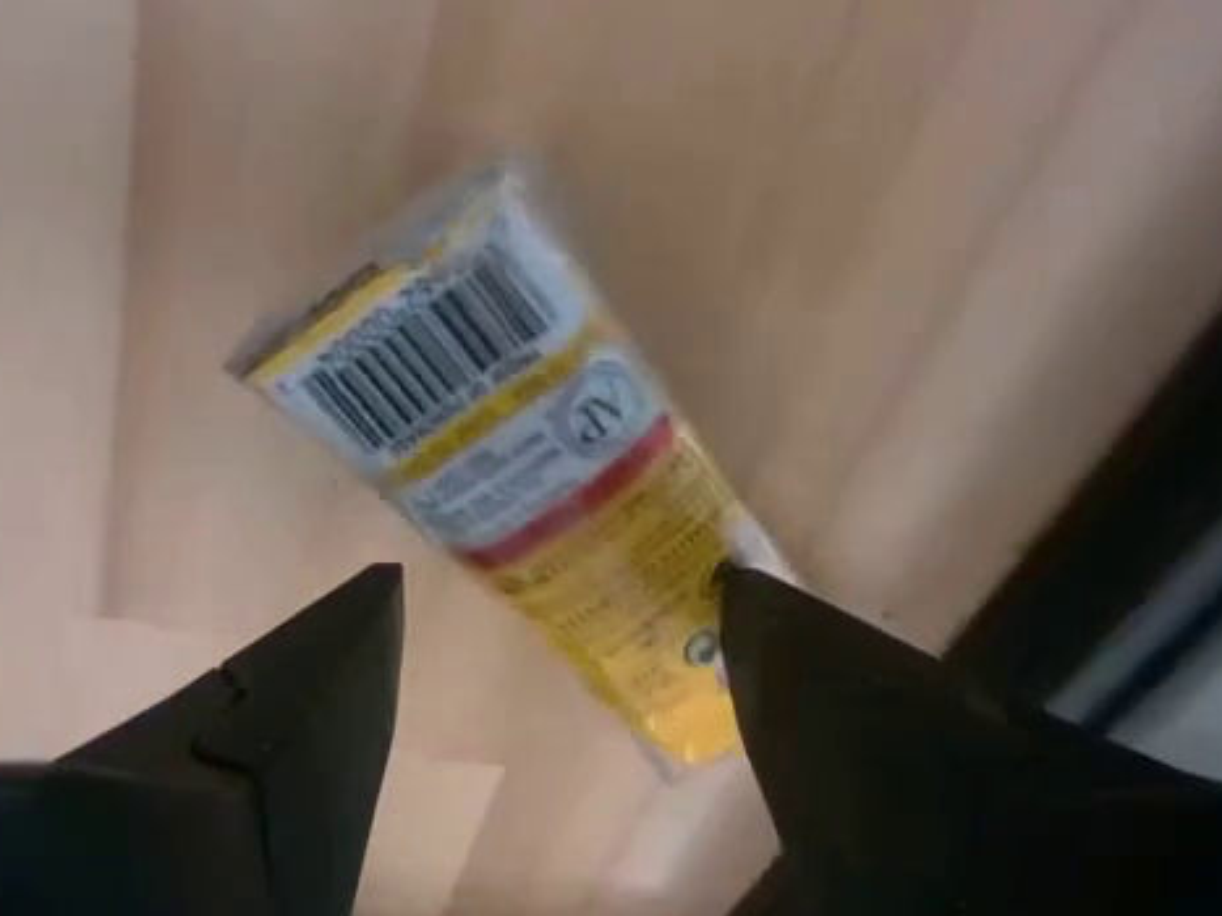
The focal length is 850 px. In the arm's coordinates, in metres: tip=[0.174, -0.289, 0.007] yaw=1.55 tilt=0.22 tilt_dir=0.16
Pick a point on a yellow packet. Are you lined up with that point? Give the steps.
Yellow packet: at (511, 461)
Where the gripper would land: (582, 598)
Gap right in the picture ≈ -0.010 m
Gap up in the picture ≈ 0.025 m
Picture right, in the arm's axes = (cos(yaw), sin(yaw)) = (cos(1.55), sin(1.55)) = (0.021, 1.000)
Picture up, in the arm's axes = (-sin(yaw), cos(yaw)) = (-1.000, 0.021)
Move = gap right · picture right + gap up · picture up = -0.010 · (0.021, 1.000) + 0.025 · (-1.000, 0.021) = (-0.025, -0.009) m
Goal = tip + move = (0.174, -0.289) + (-0.025, -0.009) = (0.149, -0.298) m
Length of the move = √((-0.025)² + (-0.009)²) = 0.027 m
Lined up (within 0.02 m)? 0.027 ≥ 0.02, so no
